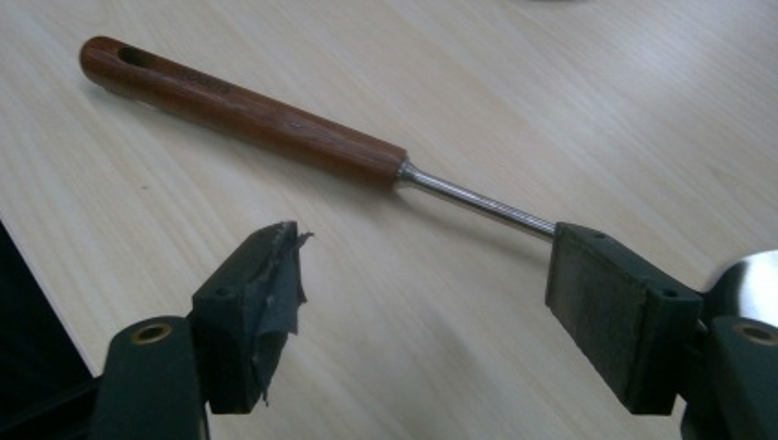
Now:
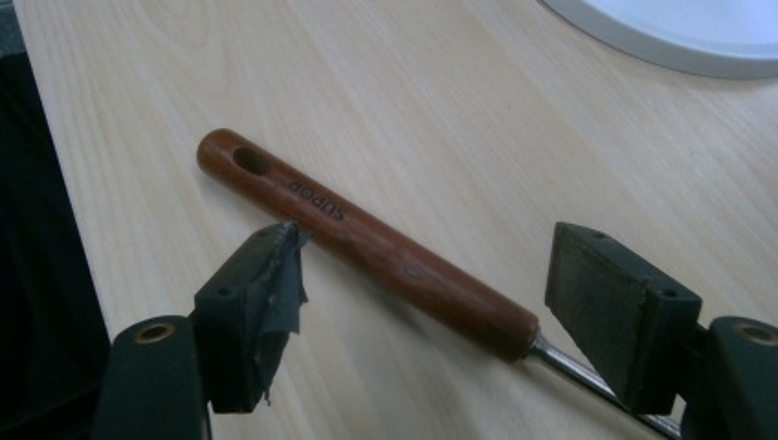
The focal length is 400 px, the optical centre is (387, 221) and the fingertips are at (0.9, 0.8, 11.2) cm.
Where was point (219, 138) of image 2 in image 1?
[99, 44]
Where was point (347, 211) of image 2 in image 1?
[229, 87]
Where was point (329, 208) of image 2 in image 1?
[215, 85]
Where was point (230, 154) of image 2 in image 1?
[114, 54]
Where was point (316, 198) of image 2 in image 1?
[201, 79]
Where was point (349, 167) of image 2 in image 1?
[224, 61]
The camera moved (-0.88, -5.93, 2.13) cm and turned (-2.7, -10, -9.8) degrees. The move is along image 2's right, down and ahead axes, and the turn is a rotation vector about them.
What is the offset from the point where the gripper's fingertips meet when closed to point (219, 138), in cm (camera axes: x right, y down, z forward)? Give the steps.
In image 1: (99, 44)
Lens distortion: small
Corrected for the turn = (99, 44) rotated by (2.7, 10, 9.8) degrees = (220, 1)
Shift in y = 1 - 138 = -137 px
Pixels from centre = 1 - 221 = -220 px
Depth = (focal length × move down - pixels from centre × move ahead) / shift = (400 × (-5.93) - (-220) × 2.13) / (-137) = (-2372 - (-468.6)) / (-137) = -1903.4 / (-137) = 13.9 cm
Right of the camera = (x - centre x) × depth / focal length = (219 - 387) × 13.9 / 400 = -5.8 cm
Down from the camera = (y - centre y) × depth / focal length = (138 - 221) × 13.9 / 400 = -2.9 cm
Offset = (right, down, depth) - fingertips = (-5.8, -2.9, 13.9) - (0.9, 0.8, 11.2) = (-6.7, -3.7, 2.7) cm
Would the fingertips close on that exact spot? no
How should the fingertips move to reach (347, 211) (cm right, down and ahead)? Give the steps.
In image 1: (229, 87)
Lens distortion: small
Corrected for the turn = (229, 87) rotated by (2.7, 10, 9.8) degrees = (328, 54)
Shift in y = 54 - 211 = -157 px
Pixels from centre = 54 - 221 = -167 px
Depth = (focal length × move down - pixels from centre × move ahead) / shift = (400 × (-5.93) - (-167) × 2.13) / (-157) = (-2372 - (-355.71)) / (-157) = -2016.29 / (-157) = 12.8 cm
Right of the camera = (x - centre x) × depth / focal length = (347 - 387) × 12.8 / 400 = -1.3 cm
Down from the camera = (y - centre y) × depth / focal length = (211 - 221) × 12.8 / 400 = -0.3 cm
Offset = (right, down, depth) - fingertips = (-1.3, -0.3, 12.8) - (0.9, 0.8, 11.2) = (-2.2, -1.1, 1.6) cm
Would the fingertips close on that exact spot? no
